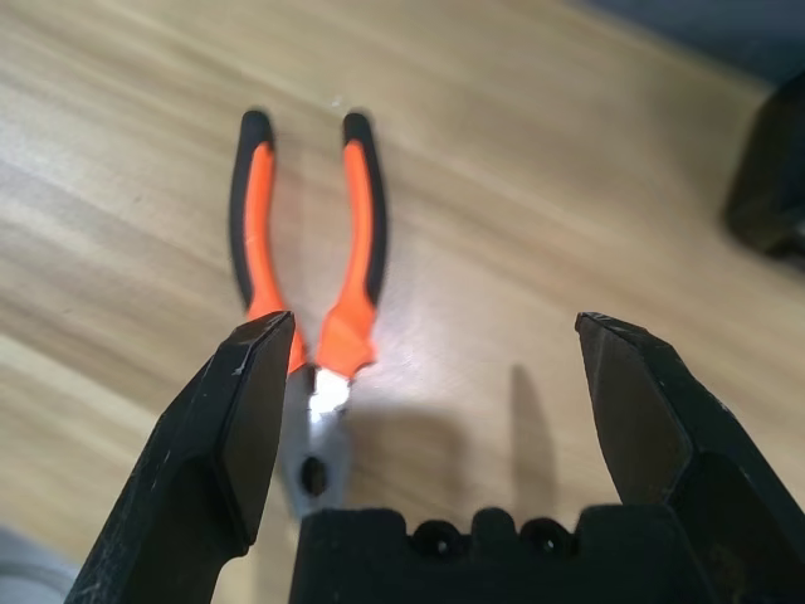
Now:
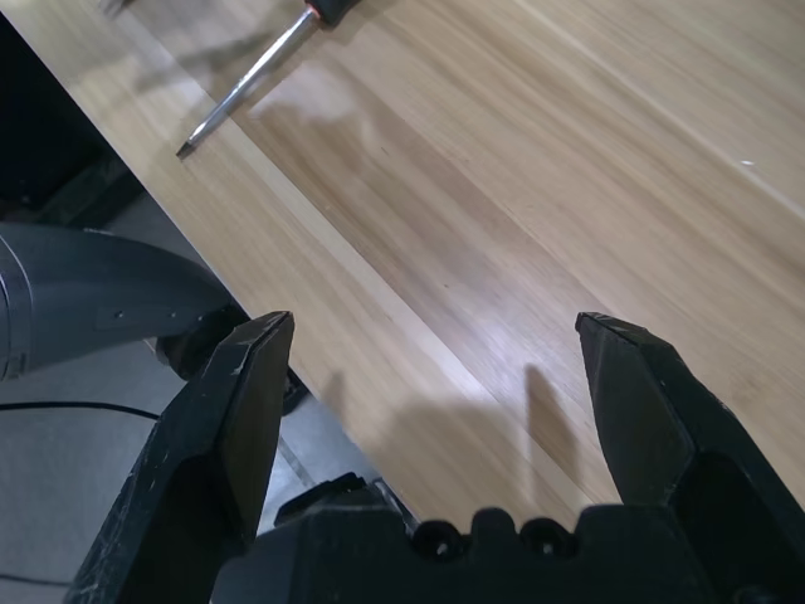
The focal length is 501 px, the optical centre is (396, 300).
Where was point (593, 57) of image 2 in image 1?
[159, 31]
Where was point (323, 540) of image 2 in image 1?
on the gripper
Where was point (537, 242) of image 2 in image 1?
[145, 231]
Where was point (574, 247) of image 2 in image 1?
[183, 224]
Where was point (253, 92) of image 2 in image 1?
out of view
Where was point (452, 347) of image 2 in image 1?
[80, 370]
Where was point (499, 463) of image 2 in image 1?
hidden
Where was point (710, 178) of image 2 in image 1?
[295, 121]
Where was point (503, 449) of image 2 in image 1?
hidden
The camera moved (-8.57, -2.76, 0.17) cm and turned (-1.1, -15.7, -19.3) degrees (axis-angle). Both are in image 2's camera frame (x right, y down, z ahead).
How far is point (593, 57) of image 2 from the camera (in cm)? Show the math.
In image 1: (159, 31)
Lens distortion: small
With the camera's turn undone = (159, 31) rotated by (1.1, 15.7, 19.3) degrees = (402, -3)
Parallax in x = 402 − 593 = -191 px
Pixels from centre = 402 − 396 = 6 px
Depth = (focal length × move right − pixels from centre × move ahead) ÷ parallax = (501 × (-8.57) − 6 × 0.17) ÷ (-191) = (-4293.57 − 1.02) ÷ (-191) = -4294.59 ÷ (-191) = 22.5 cm
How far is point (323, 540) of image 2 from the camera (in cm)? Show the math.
In image 1: it moves with the camera, so can't triangulate
Depth ≈ 5.9 cm
